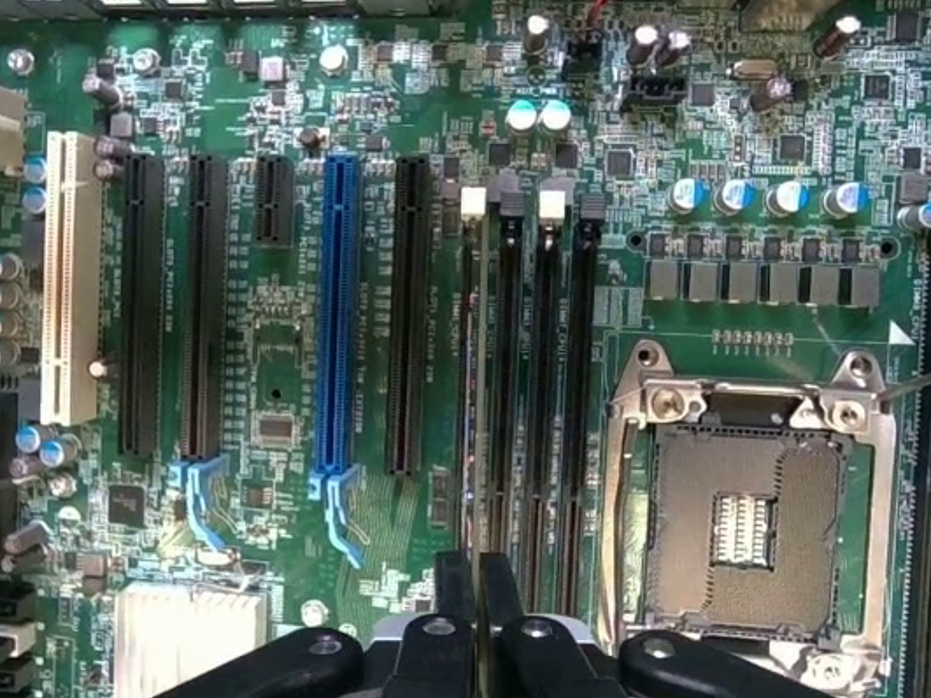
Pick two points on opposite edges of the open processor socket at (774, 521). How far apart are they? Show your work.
True size ≈ 7.6 cm
Edges: (605, 516), (889, 526)
Apparent size = √((889 − 605)² + (526 − 516)²) = 284 px
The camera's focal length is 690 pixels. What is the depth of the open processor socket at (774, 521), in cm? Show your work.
Distance = focal length × true size ÷ apparent size = 690 × 7.6 ÷ 284 = 18.5 cm
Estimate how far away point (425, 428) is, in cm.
20.3
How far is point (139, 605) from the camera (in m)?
0.204
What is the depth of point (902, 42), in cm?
18.4
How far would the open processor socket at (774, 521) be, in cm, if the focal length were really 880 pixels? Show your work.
Distance = focal length × true size ÷ apparent size = 880 × 7.6 ÷ 284 = 23.5 cm
